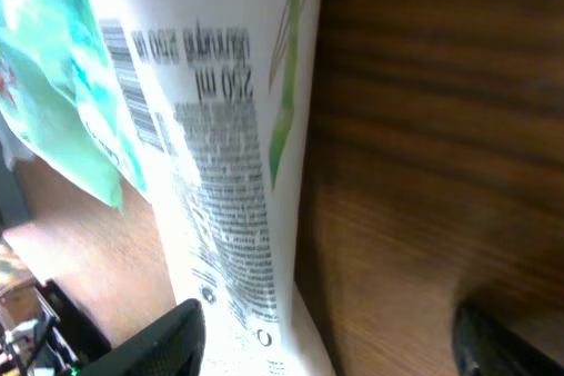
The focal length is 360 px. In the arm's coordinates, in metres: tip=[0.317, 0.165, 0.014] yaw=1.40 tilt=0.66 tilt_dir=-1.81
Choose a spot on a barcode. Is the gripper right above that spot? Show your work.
Barcode: at (111, 28)
Going straight down, the gripper lands at: (325, 319)
Error right in the picture ≈ -0.029 m
Error up in the picture ≈ 0.070 m
Picture right, in the arm's axes = (cos(yaw), sin(yaw)) = (cos(1.40), sin(1.40)) = (0.170, 0.985)
Picture up, in the arm's axes = (-sin(yaw), cos(yaw)) = (-0.985, 0.170)
Move = error right · picture right + error up · picture up = -0.029 · (0.170, 0.985) + 0.070 · (-0.985, 0.170) = (-0.074, -0.017) m
Goal = tip + move = (0.317, 0.165) + (-0.074, -0.017) = (0.243, 0.148) m
Length of the move = √((-0.074)² + (-0.017)²) = 0.076 m
Lined up (within 0.02 m)? 0.076 ≥ 0.02, so no
